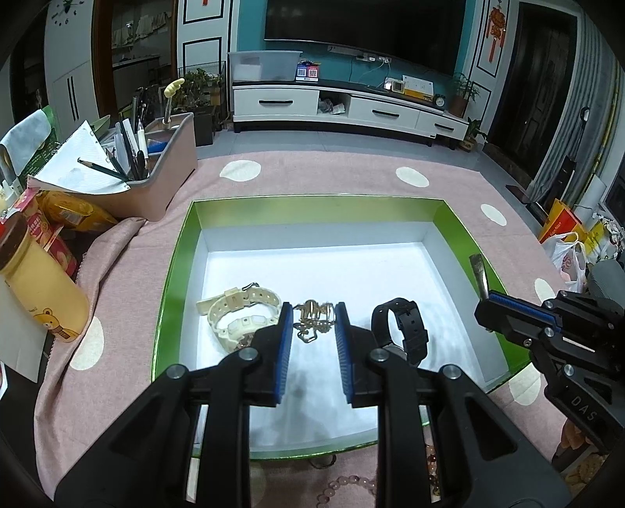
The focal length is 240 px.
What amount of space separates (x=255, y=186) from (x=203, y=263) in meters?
0.164

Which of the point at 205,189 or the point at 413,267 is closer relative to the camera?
the point at 413,267

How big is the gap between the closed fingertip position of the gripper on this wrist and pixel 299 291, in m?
0.103

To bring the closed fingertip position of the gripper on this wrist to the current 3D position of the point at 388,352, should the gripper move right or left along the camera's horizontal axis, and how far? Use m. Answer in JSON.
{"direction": "right", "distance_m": 0.028}

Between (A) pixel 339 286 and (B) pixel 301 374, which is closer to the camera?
(B) pixel 301 374

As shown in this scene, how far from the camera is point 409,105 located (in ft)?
5.011

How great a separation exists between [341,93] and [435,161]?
892mm

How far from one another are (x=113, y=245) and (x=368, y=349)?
0.300 meters

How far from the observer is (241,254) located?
0.833ft

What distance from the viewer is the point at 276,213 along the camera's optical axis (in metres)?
0.229

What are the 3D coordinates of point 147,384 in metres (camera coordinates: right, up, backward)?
(-0.144, -0.119, -0.146)

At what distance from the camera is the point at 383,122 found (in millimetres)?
1634

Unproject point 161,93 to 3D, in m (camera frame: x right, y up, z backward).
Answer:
(-2.154, 2.199, -2.372)

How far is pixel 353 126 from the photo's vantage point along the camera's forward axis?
1.668 meters

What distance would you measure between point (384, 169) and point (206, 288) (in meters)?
0.374

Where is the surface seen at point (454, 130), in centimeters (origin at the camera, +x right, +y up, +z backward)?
(129.5, 106.7, -172.0)

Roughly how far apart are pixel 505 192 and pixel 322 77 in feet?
5.968

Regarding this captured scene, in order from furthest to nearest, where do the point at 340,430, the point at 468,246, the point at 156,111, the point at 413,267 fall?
the point at 156,111 → the point at 413,267 → the point at 468,246 → the point at 340,430

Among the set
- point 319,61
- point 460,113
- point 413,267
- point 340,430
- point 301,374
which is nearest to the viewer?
point 340,430

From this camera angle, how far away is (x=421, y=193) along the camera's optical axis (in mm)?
393

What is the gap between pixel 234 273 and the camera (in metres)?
0.238

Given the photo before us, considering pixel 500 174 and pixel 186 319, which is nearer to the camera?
pixel 186 319

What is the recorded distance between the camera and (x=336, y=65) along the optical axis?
1.520 metres

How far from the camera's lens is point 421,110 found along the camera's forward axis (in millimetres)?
1564

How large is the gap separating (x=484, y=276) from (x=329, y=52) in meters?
2.029

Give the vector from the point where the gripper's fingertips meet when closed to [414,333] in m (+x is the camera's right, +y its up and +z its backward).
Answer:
(0.072, -0.026, -0.020)

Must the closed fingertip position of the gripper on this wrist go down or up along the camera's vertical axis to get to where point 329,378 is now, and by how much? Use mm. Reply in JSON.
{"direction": "down", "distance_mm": 73}
